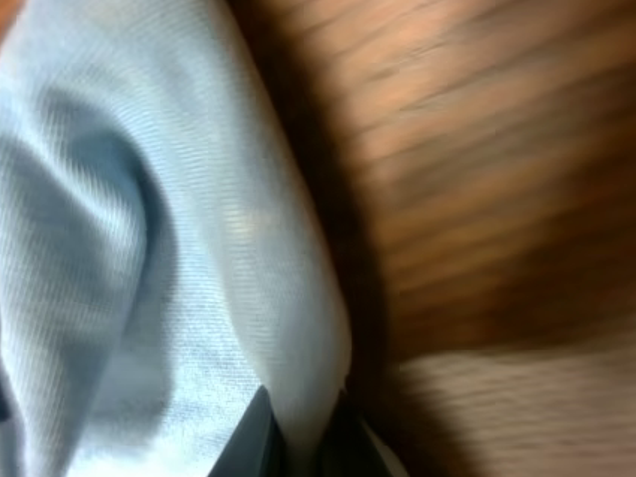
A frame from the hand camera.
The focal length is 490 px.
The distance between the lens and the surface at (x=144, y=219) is 10.5 cm.
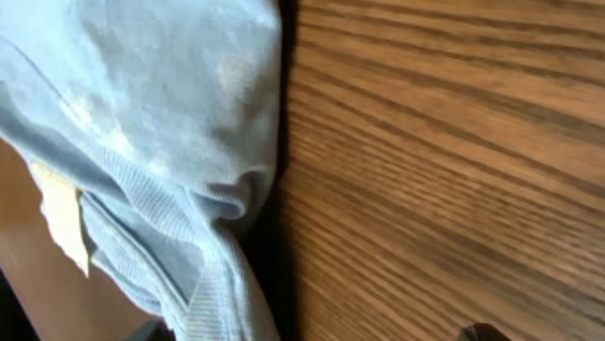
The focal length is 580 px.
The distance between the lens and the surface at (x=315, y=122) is 16.6 cm.
